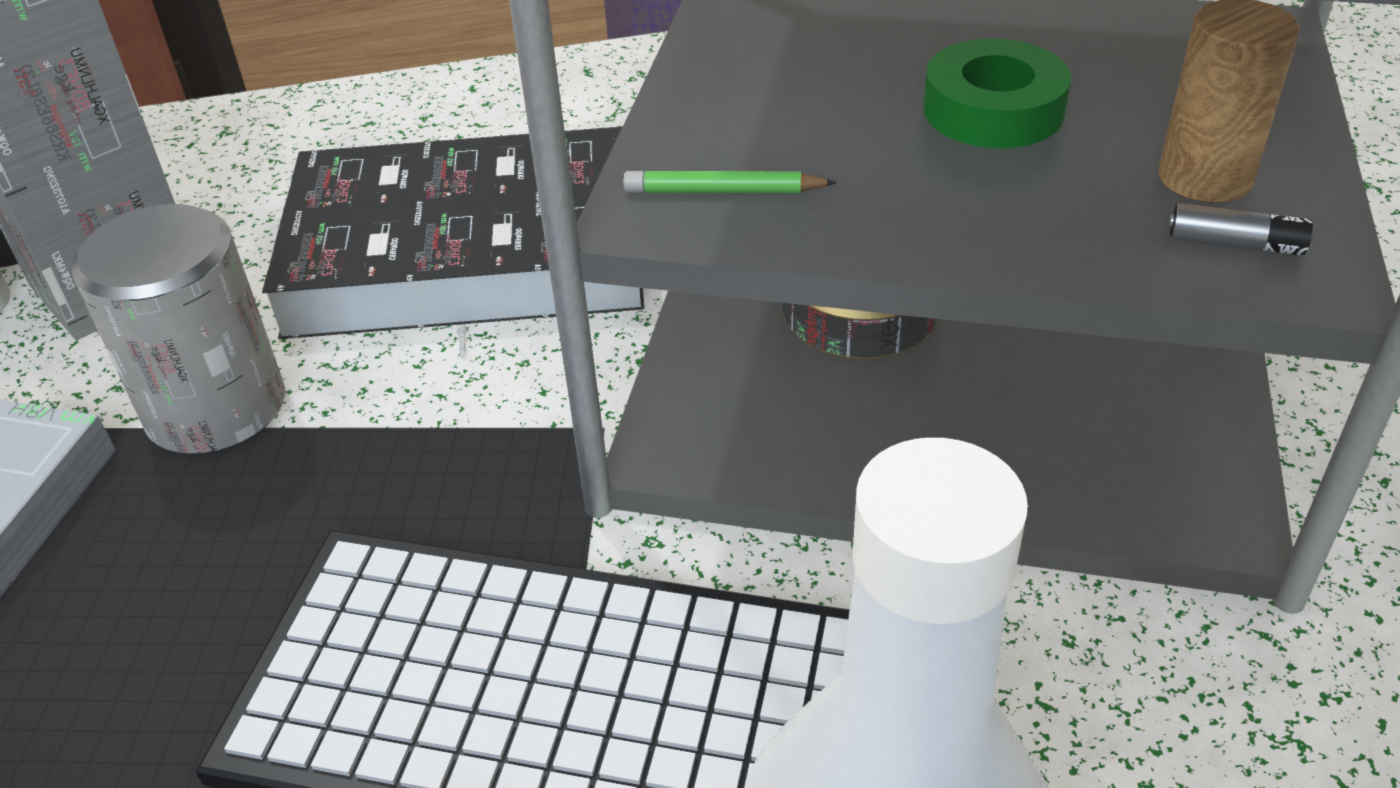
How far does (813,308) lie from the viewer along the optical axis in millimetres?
670

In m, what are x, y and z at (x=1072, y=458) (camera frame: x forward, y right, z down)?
(0.627, 0.179, 0.031)

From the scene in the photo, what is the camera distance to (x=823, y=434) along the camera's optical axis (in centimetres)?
64.6

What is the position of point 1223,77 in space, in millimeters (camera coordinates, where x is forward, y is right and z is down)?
(499, 200, -121)

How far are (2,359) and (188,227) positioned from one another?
0.191 meters

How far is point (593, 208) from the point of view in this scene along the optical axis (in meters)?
0.551

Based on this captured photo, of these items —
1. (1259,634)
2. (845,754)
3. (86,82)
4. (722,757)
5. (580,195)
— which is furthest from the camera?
(580,195)

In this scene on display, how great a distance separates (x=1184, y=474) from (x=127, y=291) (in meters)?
0.499

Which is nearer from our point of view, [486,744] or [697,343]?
[486,744]

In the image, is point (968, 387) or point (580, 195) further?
point (580, 195)

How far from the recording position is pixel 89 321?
2.447 feet

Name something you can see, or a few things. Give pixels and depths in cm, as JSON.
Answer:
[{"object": "can", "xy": [181, 326], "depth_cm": 61.6}, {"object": "book", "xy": [425, 236], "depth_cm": 74.9}]

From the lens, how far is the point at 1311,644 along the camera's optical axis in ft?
1.850

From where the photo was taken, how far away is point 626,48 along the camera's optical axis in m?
0.970

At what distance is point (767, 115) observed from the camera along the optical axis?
0.599 meters

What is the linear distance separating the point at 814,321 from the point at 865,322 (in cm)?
2.8

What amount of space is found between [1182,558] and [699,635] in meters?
0.218

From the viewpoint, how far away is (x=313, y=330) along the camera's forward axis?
740 mm
